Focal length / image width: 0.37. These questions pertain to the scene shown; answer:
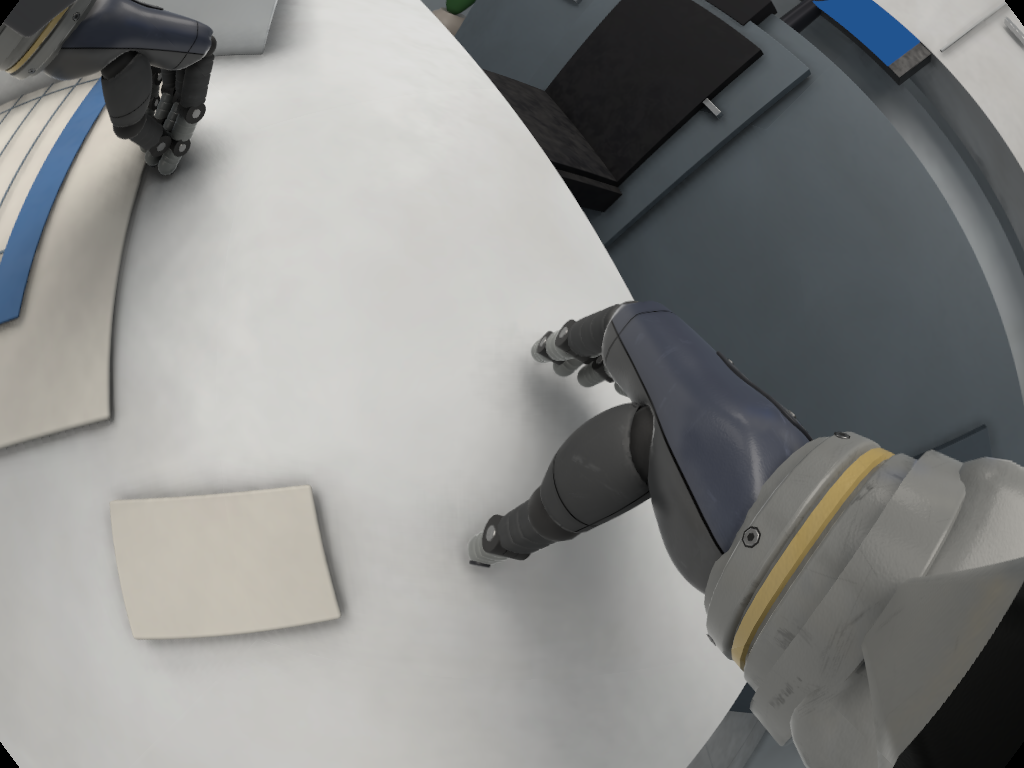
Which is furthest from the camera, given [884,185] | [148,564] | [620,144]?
[620,144]

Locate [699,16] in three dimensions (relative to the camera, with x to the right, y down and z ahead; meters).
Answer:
(0.518, -1.015, 0.586)

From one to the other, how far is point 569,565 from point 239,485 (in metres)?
0.182

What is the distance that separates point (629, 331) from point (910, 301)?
93.4cm

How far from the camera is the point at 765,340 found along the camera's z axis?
808 mm

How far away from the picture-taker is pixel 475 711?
14.1 cm

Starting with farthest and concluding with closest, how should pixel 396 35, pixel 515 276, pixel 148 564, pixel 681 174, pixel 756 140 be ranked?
1. pixel 681 174
2. pixel 756 140
3. pixel 396 35
4. pixel 515 276
5. pixel 148 564

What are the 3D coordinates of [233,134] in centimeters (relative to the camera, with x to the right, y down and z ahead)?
(-21.5, -19.3, 18.8)

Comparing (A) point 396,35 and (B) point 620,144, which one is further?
(B) point 620,144

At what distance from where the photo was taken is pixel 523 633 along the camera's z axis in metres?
0.173

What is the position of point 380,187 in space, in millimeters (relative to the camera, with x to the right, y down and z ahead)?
(-98, -146, 242)

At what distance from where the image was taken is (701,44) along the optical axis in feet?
2.054

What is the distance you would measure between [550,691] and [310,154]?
394 mm

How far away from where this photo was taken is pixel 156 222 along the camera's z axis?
0.462ft

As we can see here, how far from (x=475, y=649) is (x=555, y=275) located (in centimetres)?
27.3

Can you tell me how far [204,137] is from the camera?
173mm

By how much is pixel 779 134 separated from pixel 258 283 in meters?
1.086

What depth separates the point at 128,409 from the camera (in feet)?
0.363

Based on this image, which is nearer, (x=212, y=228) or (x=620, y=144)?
(x=212, y=228)

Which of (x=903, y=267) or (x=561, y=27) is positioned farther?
(x=561, y=27)

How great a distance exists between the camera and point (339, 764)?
0.315 feet

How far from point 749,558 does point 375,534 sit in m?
0.155

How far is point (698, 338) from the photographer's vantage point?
0.107 metres
